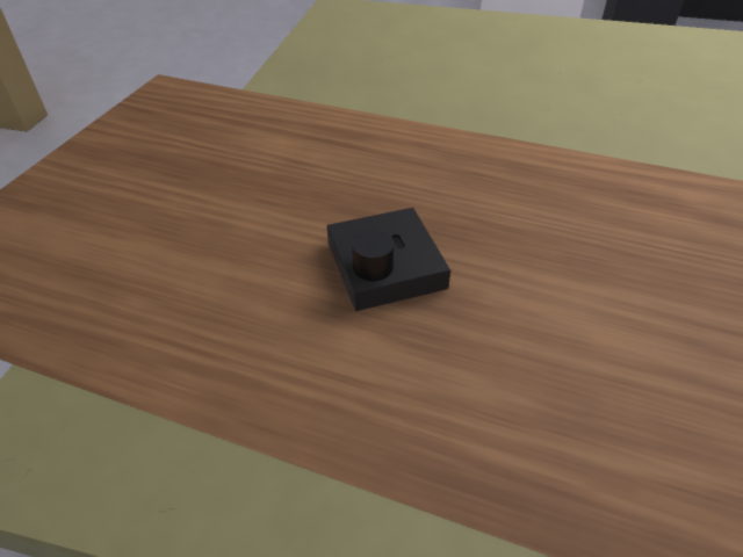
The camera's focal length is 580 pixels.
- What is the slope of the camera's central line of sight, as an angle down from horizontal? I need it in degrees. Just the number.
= 45
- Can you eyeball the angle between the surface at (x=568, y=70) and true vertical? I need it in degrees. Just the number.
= 90
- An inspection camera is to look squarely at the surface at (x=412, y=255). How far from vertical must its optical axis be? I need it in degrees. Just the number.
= 0
